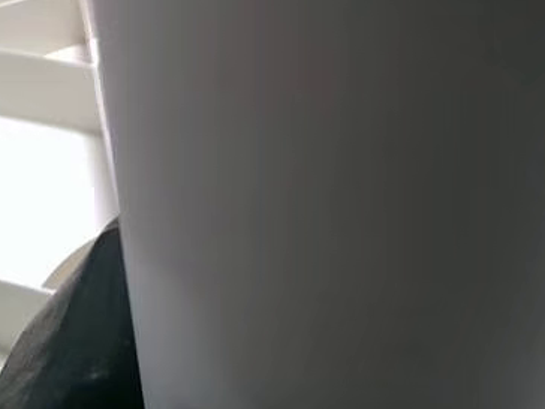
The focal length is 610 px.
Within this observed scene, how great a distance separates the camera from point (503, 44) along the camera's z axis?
4.2 cm

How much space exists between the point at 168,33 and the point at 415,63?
20 mm

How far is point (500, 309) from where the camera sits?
5.6cm

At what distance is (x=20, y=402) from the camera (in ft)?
0.19

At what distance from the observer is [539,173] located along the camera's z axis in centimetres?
4.8

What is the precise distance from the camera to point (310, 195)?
0.165ft

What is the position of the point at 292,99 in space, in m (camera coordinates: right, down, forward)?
(0.001, -0.008, 0.046)

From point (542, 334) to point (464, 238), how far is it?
16 millimetres

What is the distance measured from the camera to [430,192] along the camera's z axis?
49 millimetres

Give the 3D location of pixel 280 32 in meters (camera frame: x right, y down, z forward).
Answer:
(0.001, -0.013, 0.044)

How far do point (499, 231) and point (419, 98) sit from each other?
0.047 ft

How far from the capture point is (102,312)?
63mm

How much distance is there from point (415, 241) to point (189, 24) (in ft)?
0.09

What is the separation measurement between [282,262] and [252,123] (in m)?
0.01

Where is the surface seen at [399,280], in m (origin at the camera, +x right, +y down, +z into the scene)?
(0.011, 0.007, 0.054)

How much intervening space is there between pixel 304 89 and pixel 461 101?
12mm

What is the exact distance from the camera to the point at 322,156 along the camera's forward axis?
4.8cm

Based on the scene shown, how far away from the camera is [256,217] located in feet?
0.17
